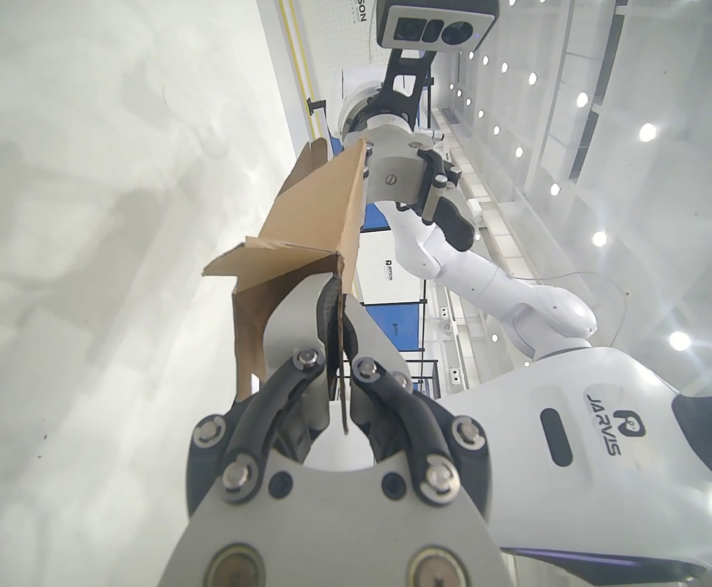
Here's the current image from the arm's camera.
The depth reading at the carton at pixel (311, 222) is 127 mm.
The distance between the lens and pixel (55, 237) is 156 mm.
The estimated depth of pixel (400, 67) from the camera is 204 mm.
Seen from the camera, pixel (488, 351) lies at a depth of 5152 mm.
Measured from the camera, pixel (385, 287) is 4104 mm away.
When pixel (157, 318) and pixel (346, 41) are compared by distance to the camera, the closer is pixel (157, 318).
